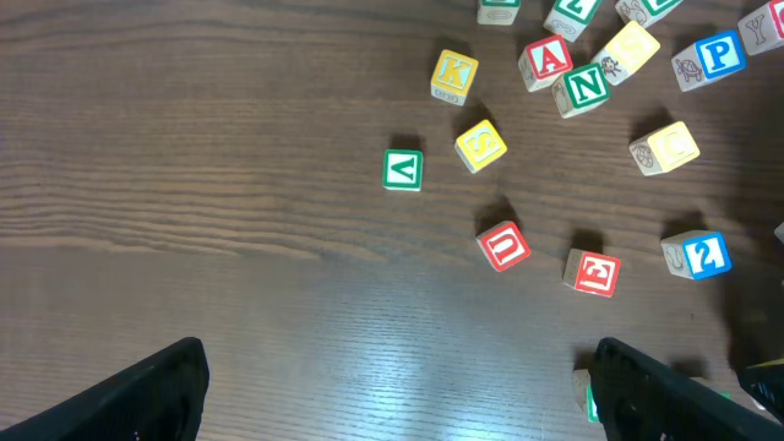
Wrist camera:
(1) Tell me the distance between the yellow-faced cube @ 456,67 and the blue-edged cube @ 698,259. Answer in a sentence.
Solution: The straight-line distance between the yellow-faced cube @ 456,67 and the blue-edged cube @ 698,259 is 23.5 cm.
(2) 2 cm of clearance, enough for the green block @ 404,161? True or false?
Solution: False
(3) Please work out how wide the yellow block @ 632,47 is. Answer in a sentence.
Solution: A grasp on the yellow block @ 632,47 requires a jaw opening of about 3.0 cm.
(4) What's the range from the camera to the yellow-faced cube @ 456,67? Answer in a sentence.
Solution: The range from the camera to the yellow-faced cube @ 456,67 is 31.3 cm.
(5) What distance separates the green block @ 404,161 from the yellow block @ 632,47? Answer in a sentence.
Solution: The 3D distance between the green block @ 404,161 and the yellow block @ 632,47 comes to 19.4 cm.
